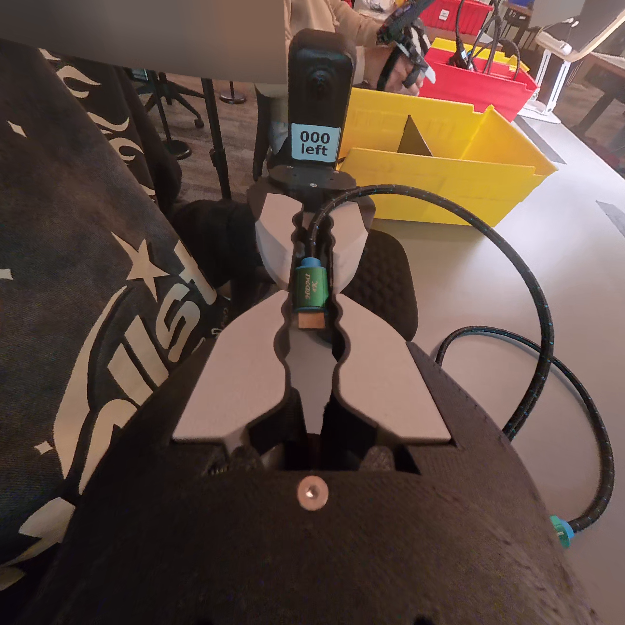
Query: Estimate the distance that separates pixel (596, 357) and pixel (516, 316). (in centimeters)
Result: approx 9.3 cm
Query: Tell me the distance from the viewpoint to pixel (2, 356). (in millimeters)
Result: Close to 127 mm.
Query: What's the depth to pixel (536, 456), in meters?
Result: Around 0.235 m.
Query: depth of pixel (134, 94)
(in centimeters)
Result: Approximately 26.0 cm.
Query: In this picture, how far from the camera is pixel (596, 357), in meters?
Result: Roughly 0.307 m.
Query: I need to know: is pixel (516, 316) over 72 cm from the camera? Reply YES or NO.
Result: NO
